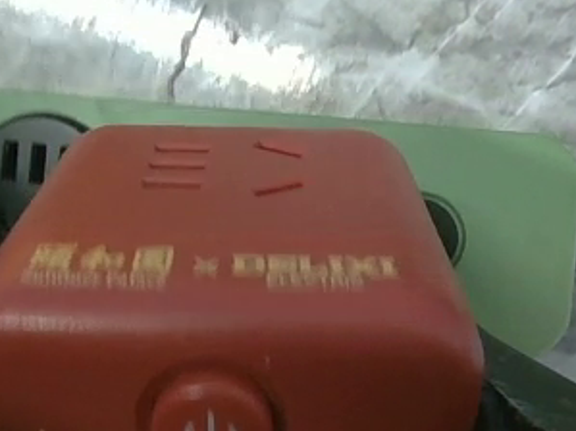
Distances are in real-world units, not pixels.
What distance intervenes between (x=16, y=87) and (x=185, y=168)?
10.5 centimetres

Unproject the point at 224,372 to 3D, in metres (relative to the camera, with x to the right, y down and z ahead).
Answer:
(-0.006, 0.016, 0.076)

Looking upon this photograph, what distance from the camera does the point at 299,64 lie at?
0.18 meters

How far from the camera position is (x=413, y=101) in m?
0.18

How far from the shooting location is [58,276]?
0.08 m

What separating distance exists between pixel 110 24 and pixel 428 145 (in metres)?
0.09

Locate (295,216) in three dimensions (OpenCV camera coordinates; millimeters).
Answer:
(1, 0, 95)

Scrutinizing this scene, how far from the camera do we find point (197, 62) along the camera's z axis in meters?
0.19

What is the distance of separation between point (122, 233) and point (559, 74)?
12.7 centimetres

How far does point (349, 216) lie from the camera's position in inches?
3.76

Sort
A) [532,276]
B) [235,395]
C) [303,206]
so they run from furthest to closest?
[532,276]
[303,206]
[235,395]

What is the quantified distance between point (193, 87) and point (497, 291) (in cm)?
8.8

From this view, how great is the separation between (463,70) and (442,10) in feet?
0.05

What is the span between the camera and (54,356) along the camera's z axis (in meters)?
0.07

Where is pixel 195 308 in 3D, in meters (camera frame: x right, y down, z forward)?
(-0.009, 0.009, 0.077)

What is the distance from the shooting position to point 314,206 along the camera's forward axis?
0.10 metres

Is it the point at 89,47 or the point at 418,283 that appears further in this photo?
the point at 89,47

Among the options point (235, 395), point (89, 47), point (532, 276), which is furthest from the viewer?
point (89, 47)

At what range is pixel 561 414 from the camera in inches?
3.18

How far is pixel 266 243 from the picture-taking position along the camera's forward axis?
8.9 centimetres

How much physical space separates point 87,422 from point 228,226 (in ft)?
0.09

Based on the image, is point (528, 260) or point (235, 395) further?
point (528, 260)

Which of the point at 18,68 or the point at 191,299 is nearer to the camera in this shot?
the point at 191,299
